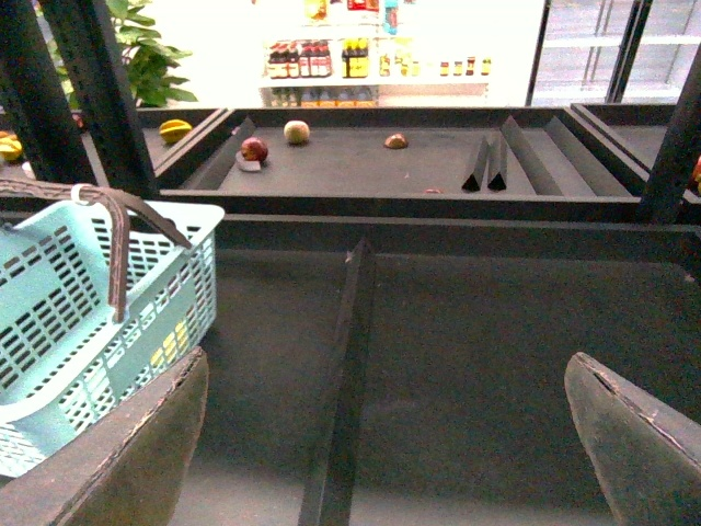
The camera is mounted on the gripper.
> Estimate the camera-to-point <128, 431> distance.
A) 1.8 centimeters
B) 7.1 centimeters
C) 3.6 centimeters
B)
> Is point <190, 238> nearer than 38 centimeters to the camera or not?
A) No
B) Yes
A)
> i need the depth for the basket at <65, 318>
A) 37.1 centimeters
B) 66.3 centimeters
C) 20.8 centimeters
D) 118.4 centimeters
B)
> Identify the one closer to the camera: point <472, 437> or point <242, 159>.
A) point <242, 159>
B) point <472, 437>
B)
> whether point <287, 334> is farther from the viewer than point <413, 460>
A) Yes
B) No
A)
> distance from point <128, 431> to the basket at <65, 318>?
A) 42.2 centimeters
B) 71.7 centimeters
B)
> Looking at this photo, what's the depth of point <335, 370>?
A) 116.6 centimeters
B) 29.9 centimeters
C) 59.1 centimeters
C)
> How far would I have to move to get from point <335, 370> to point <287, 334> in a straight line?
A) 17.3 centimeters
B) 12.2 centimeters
B)
